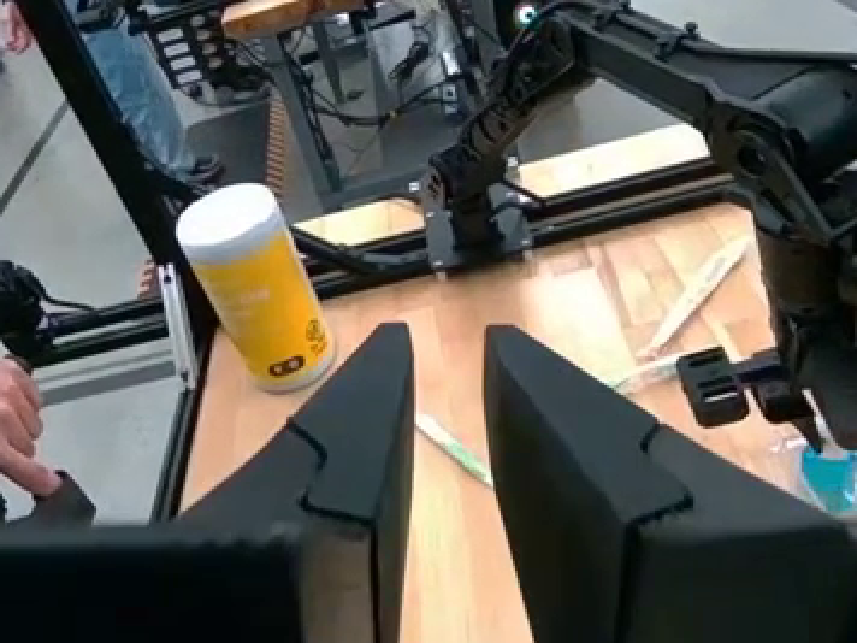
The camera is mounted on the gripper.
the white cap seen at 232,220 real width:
9.9cm
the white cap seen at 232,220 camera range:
78.0cm
